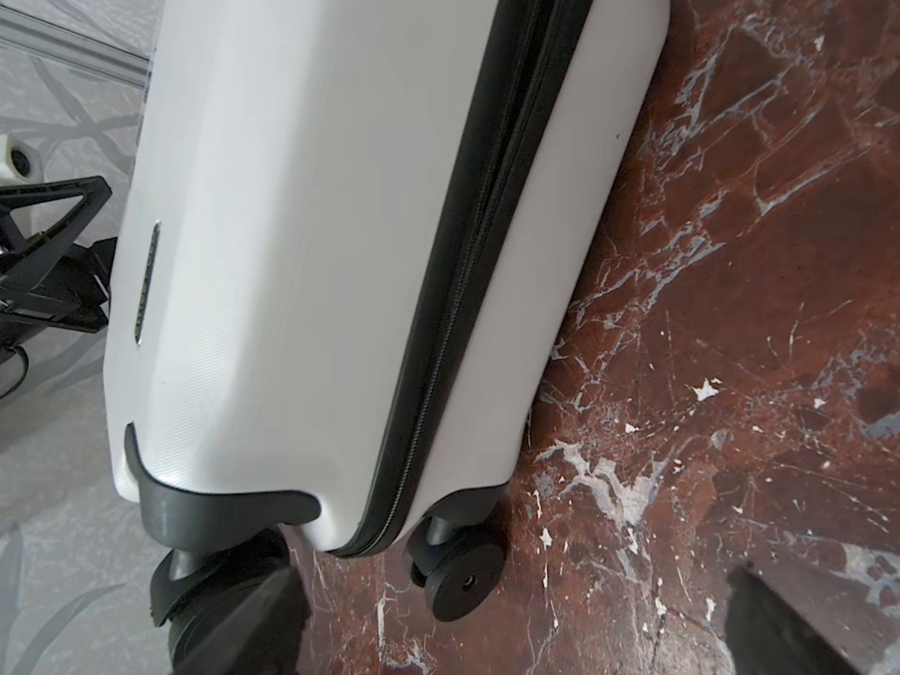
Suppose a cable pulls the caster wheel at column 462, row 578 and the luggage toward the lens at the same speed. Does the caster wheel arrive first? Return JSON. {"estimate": "no"}
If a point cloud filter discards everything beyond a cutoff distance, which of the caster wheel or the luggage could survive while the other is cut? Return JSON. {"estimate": "the luggage"}
